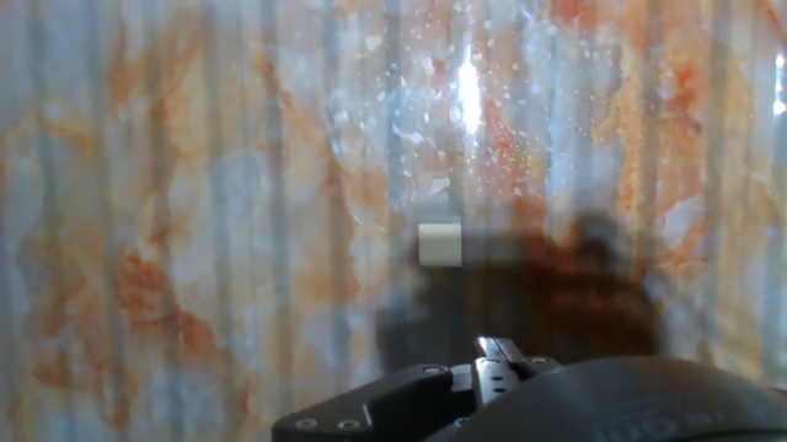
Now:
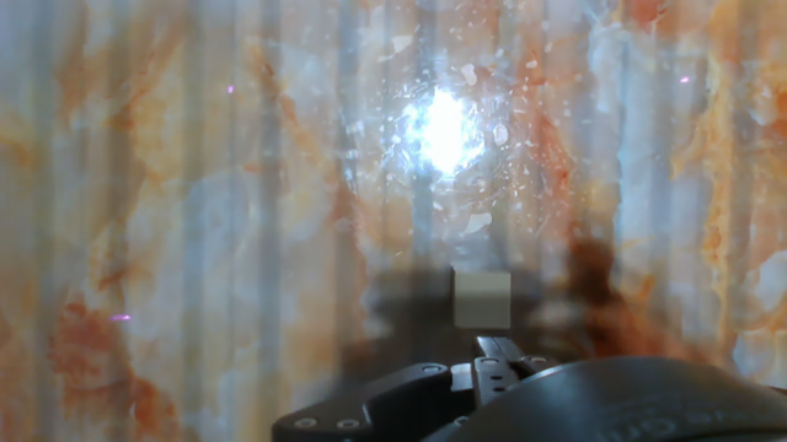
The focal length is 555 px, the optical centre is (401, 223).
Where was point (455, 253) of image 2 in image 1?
[422, 210]
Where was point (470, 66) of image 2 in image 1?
[428, 60]
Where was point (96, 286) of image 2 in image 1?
[147, 242]
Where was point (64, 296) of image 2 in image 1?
[123, 250]
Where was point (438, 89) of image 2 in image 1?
[403, 79]
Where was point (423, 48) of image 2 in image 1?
[391, 46]
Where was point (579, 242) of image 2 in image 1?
[519, 199]
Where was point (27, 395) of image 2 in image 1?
[100, 326]
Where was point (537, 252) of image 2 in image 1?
[486, 207]
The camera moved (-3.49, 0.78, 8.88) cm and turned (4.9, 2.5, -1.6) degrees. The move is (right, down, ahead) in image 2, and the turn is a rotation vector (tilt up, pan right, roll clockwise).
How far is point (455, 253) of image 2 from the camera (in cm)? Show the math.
Same point in image 1: (422, 210)
Lens distortion: small
Without the rotation = (422, 210) rotated by (-4.9, -2.5, 1.6) degrees = (397, 258)
Shift in x = 397 - 455 = -58 px
Pixels from centre = 397 - 401 = -4 px
Depth = (focal length * move right - pixels from centre * move ahead) / shift = (555 * (-3.49) - (-4) * 8.88) / (-58) = (-1936.95 - (-35.52)) / (-58) = -1901.43 / (-58) = 32.8 cm
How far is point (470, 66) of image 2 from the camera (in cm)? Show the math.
Same point in image 1: (428, 60)
Lens distortion: small
Without the rotation = (428, 60) rotated by (-4.9, -2.5, 1.6) degrees = (407, 111)
Shift in x = 407 - 470 = -63 px
Pixels from centre = 407 - 401 = 6 px
Depth = (focal length * move right - pixels from centre * move ahead) / shift = (555 * (-3.49) - 6 * 8.88) / (-63) = (-1936.95 - 53.28) / (-63) = -1990.23 / (-63) = 31.6 cm
